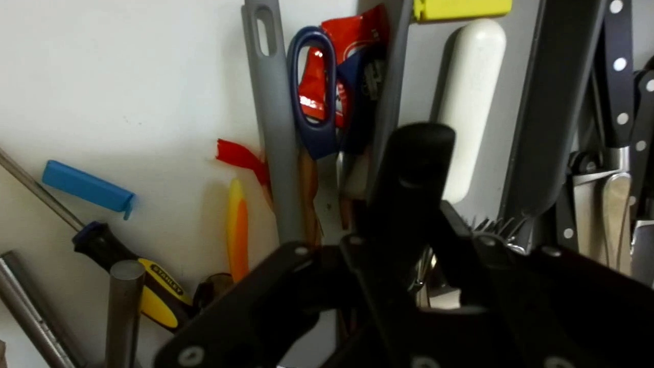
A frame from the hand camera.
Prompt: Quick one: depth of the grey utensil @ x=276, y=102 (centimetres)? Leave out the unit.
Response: 23.3

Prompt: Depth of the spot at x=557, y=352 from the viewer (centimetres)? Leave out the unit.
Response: 7.2

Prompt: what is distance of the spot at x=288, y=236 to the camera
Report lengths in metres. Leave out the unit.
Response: 0.255

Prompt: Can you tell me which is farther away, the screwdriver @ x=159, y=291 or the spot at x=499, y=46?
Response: screwdriver @ x=159, y=291

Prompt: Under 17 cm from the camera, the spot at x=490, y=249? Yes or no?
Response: Yes.

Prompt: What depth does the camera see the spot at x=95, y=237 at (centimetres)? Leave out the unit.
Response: 24.8

